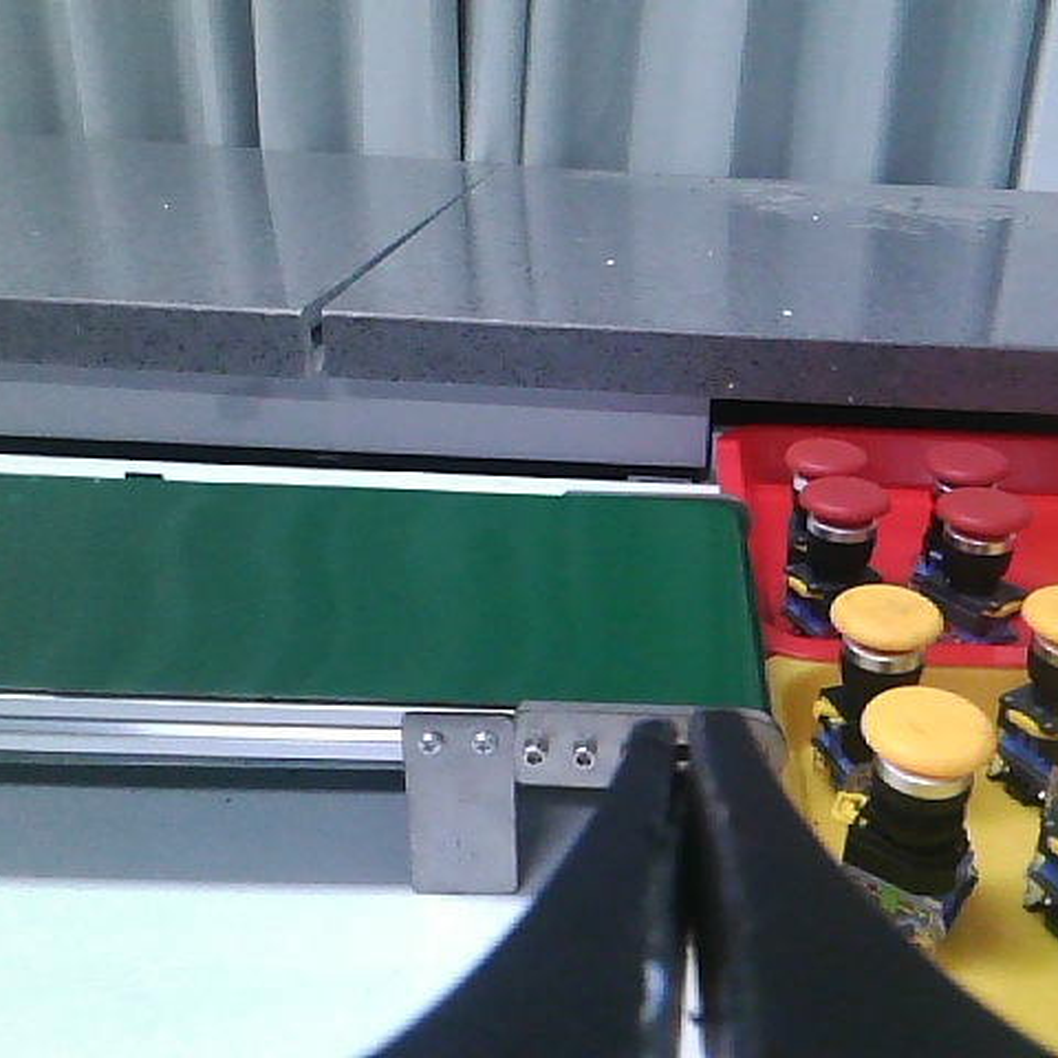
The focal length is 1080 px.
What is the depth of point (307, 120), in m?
1.162
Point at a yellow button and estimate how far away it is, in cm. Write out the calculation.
Position in the image: (931, 732)
Edges: (864, 711), (991, 753)
Size in the image = √((991 − 864)² + (753 − 711)²) = 134 px
Actual size ≈ 3.7 cm
Distance = focal length × actual size ÷ size in the image = 1080 × 3.7 ÷ 134 = 29.8 cm
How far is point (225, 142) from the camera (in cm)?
115.8
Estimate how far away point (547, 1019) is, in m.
0.064
